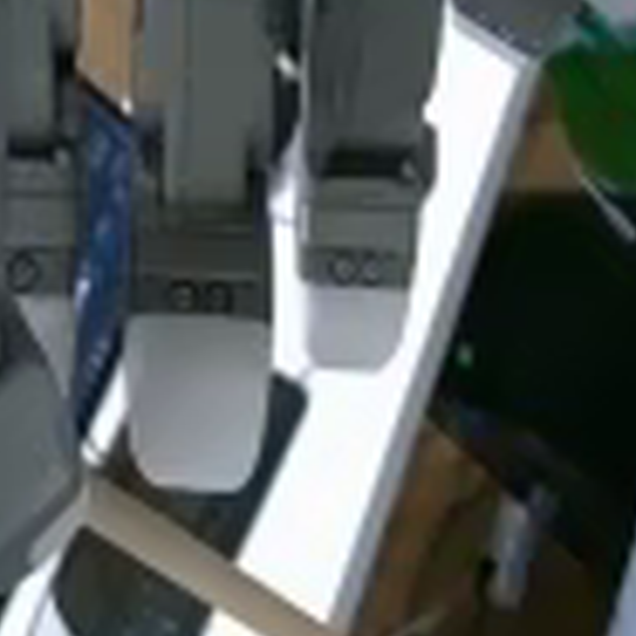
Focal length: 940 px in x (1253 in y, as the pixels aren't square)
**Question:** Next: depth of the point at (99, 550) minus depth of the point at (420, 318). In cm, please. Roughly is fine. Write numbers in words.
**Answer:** Twenty-five centimetres.

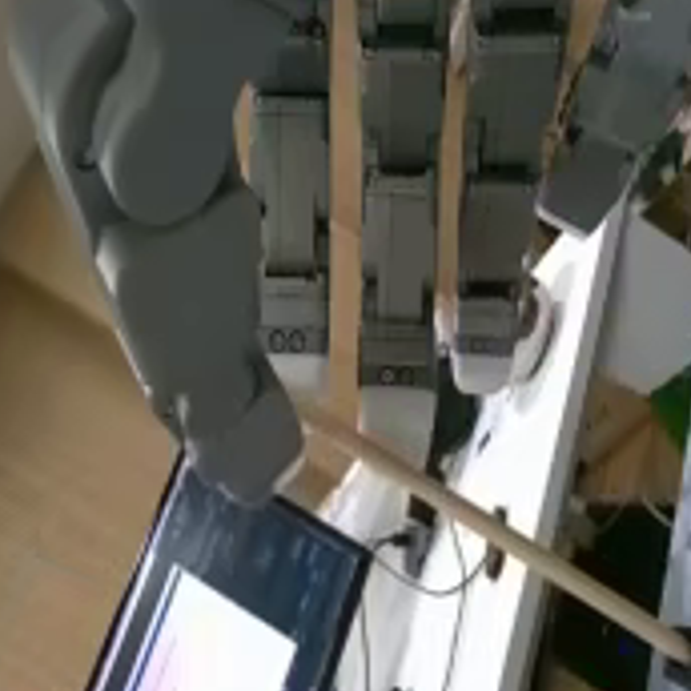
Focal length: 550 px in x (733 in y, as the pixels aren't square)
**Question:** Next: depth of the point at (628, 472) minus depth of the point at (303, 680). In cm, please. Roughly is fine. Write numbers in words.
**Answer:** Ninety-seven centimetres.

